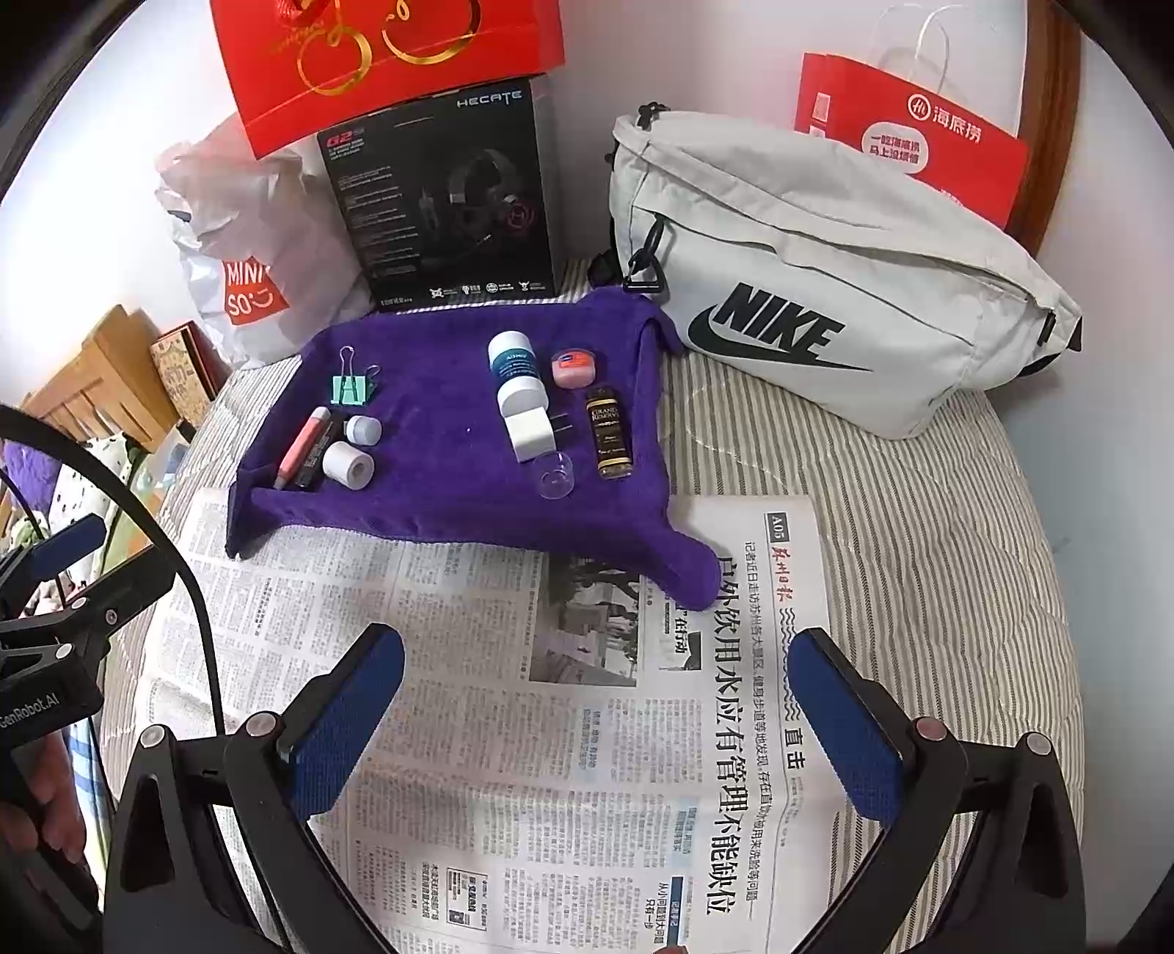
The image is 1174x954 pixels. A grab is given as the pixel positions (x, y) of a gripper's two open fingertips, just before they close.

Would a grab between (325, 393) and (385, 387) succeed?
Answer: Yes

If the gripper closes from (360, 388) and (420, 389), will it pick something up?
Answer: No

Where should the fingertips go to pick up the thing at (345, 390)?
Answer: [[324, 393], [383, 395]]

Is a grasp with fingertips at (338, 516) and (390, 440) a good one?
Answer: No

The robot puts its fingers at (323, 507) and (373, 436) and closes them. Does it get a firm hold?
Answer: No

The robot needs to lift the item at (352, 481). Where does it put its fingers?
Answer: [[318, 486], [390, 456]]

